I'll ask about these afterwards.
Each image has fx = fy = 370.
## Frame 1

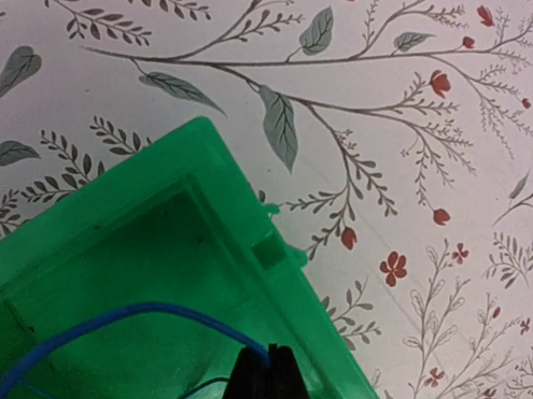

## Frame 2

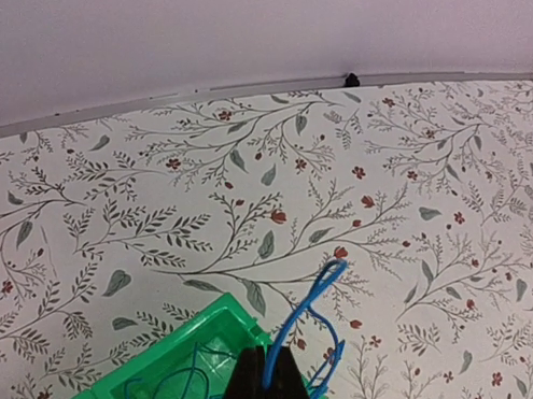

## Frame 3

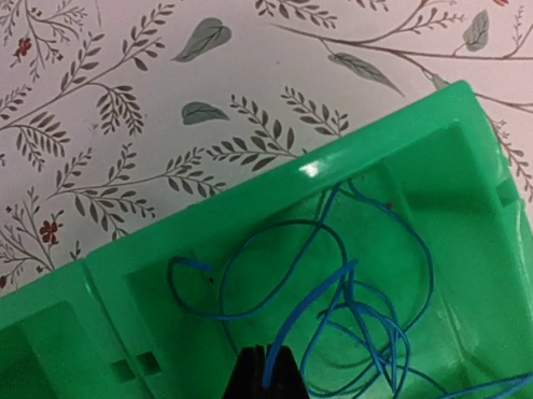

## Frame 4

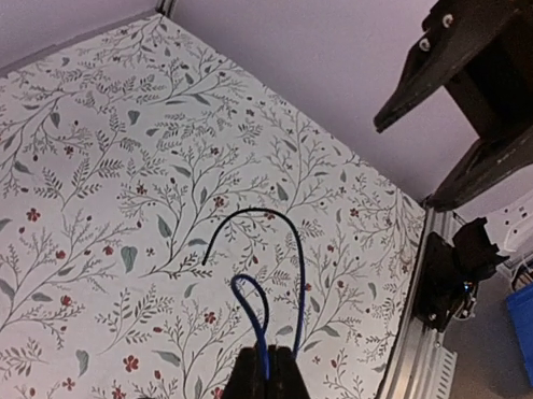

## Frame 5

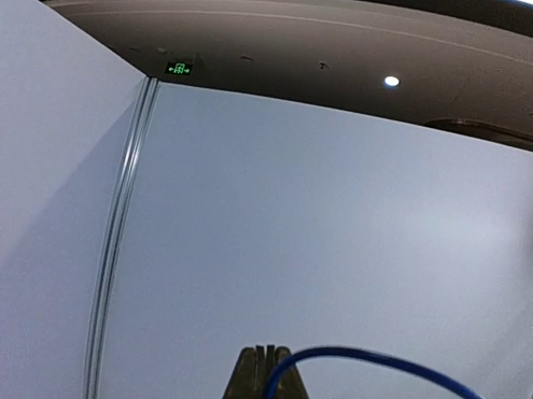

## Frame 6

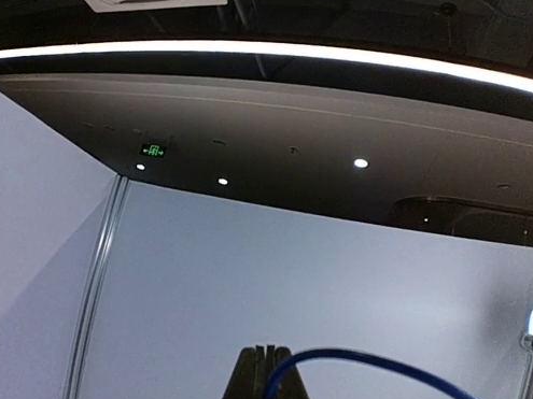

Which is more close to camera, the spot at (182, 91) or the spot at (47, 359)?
The spot at (47, 359).

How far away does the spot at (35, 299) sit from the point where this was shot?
About 66.0 centimetres.

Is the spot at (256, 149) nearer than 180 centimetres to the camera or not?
No.

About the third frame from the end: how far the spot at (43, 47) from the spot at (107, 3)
About 15.5 centimetres.

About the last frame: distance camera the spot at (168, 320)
About 79.7 centimetres.

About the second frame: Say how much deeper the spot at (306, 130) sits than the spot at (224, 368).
About 15.1 centimetres.

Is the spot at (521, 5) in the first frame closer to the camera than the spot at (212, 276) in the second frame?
Yes.

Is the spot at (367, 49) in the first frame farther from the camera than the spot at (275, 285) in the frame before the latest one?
No.

